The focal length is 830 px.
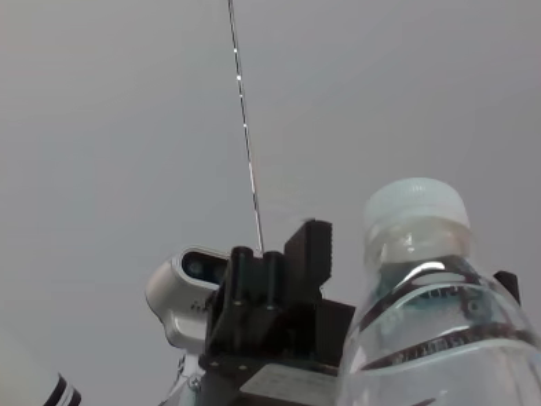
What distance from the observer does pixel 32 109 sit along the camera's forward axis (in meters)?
0.798

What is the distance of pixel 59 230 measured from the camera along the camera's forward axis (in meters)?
0.798

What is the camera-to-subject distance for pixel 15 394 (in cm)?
45.6

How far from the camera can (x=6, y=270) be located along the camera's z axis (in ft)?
2.589

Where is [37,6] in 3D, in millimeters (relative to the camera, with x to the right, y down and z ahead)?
(-221, -188, 802)

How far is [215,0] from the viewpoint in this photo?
0.831m

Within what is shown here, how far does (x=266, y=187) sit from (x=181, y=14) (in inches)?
7.51

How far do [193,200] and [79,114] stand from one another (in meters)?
0.136

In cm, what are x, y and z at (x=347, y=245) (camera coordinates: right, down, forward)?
(7.8, 4.3, 84.2)

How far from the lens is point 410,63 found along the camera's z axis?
33.83 inches

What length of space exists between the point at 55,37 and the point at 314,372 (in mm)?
554

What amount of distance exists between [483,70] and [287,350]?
0.596 meters

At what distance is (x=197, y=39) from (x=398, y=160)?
0.237 m

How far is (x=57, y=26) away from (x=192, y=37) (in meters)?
0.128

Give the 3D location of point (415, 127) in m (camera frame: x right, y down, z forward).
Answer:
(0.149, -0.078, 0.857)

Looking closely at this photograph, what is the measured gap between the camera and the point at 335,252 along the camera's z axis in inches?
33.06

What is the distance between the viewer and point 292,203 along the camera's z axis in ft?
2.740

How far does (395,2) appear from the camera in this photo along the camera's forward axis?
0.860m
